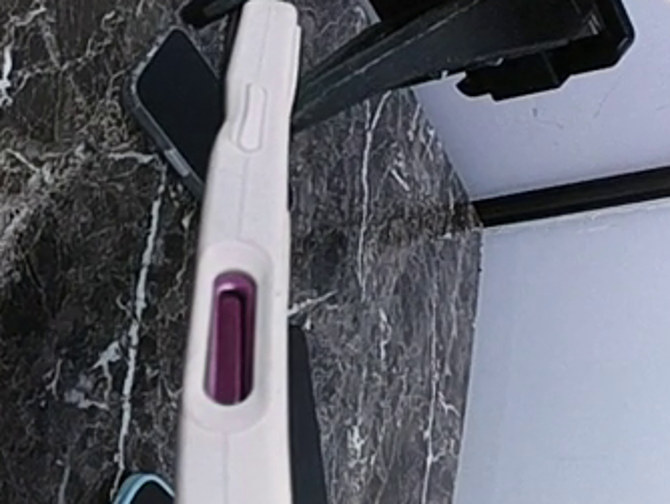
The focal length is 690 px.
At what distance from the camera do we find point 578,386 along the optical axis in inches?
29.78

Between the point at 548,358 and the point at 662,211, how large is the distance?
0.25 m

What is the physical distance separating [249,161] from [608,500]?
69.8 cm

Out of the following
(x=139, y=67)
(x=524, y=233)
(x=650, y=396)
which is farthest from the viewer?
(x=524, y=233)

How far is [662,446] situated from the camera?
0.67 metres

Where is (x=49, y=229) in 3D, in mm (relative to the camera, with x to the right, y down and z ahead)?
(-129, -10, 292)

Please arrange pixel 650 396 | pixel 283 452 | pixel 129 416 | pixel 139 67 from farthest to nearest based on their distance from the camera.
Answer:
pixel 650 396
pixel 139 67
pixel 129 416
pixel 283 452

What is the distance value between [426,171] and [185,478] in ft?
2.30

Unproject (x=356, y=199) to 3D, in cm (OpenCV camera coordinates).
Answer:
(1.8, -4.4, 57.7)

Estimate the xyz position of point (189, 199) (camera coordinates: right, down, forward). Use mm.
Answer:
(-83, -30, 386)

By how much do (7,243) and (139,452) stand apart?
125 millimetres

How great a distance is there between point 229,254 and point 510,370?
0.77m

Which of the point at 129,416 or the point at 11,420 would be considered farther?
the point at 129,416

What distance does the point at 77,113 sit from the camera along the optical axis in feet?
1.03

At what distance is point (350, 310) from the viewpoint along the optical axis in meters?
0.54

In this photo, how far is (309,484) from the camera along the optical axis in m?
0.44

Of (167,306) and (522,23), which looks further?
(167,306)

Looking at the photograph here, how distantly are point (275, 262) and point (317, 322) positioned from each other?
412 mm

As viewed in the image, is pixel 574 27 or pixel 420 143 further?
pixel 420 143

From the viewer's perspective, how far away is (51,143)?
299mm

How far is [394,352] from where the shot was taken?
0.61m

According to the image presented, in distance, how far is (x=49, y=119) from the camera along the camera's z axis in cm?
29.9

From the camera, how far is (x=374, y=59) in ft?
0.47
